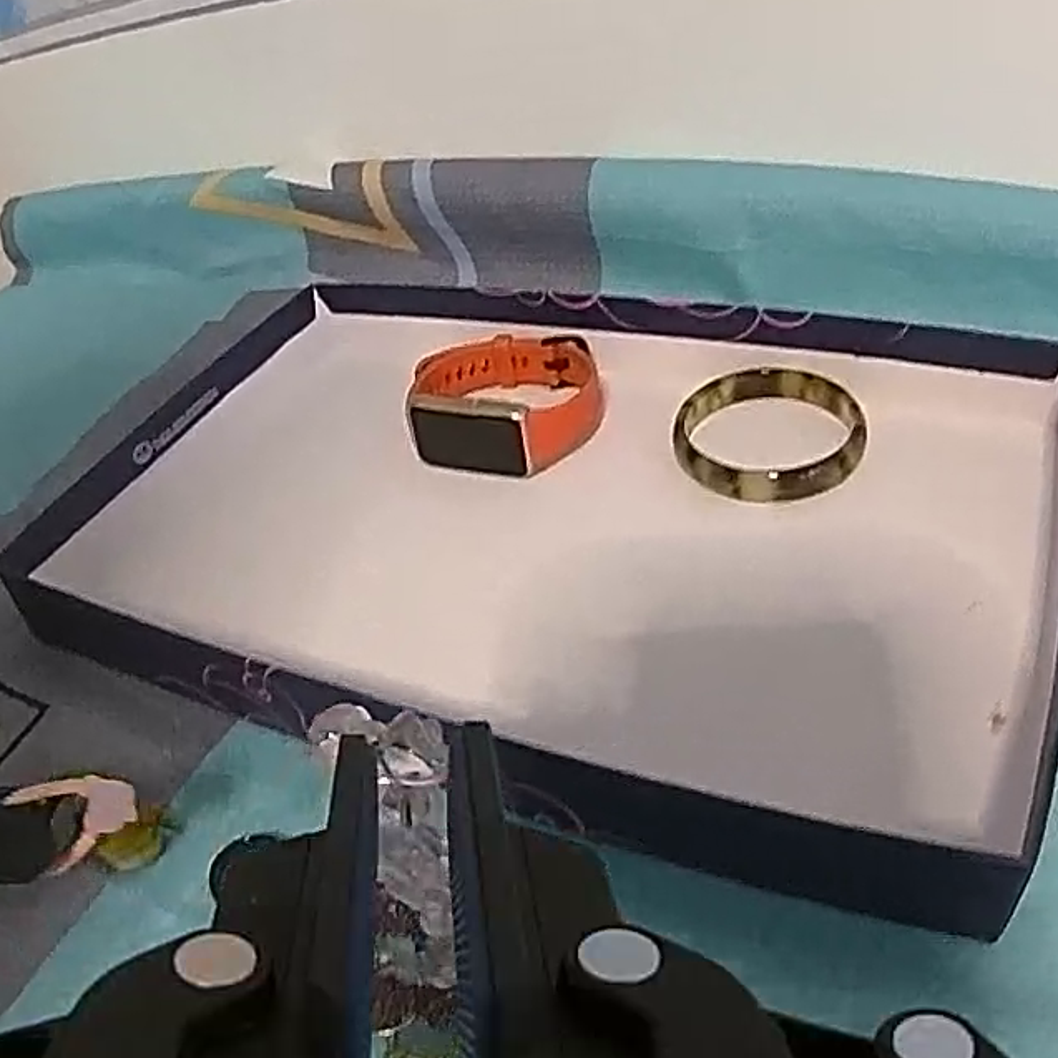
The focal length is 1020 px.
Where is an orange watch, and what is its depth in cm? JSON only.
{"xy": [459, 432], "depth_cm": 32.5}
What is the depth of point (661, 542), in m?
0.283
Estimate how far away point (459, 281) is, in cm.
48.5
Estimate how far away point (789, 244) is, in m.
0.373
